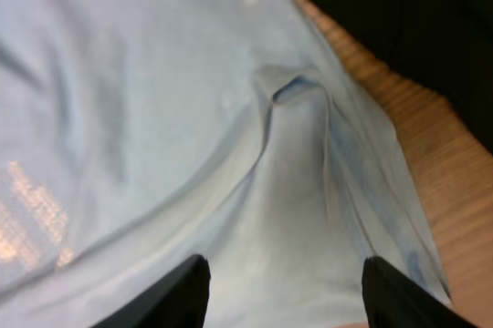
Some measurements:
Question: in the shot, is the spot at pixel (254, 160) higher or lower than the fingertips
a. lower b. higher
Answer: b

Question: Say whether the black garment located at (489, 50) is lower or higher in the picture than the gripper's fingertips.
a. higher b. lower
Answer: a

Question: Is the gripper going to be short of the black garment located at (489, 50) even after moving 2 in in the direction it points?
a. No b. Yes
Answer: b

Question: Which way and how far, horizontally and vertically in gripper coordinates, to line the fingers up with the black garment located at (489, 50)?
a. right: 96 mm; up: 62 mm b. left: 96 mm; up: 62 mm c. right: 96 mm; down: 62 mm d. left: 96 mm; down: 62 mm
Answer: a

